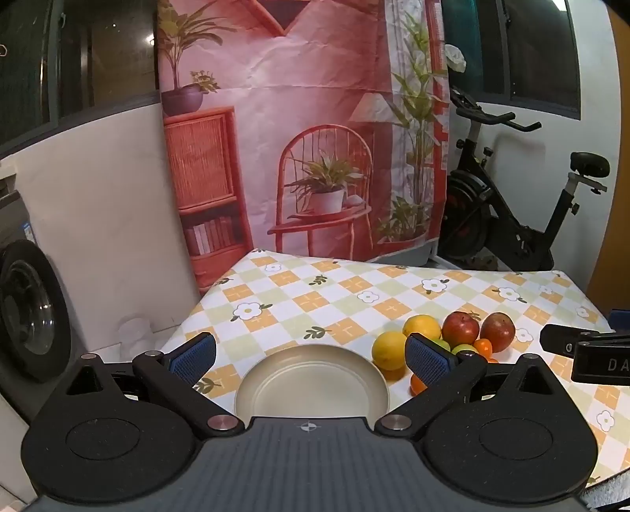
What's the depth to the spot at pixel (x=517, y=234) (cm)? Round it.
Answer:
102 cm
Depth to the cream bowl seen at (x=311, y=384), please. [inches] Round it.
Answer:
15 in
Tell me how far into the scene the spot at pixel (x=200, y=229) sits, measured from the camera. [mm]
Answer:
884 mm
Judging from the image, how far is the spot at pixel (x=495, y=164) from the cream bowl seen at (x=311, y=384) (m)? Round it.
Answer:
1.66 m
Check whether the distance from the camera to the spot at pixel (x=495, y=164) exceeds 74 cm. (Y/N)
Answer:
Y
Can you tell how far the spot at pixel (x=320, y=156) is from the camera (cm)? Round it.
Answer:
99 cm
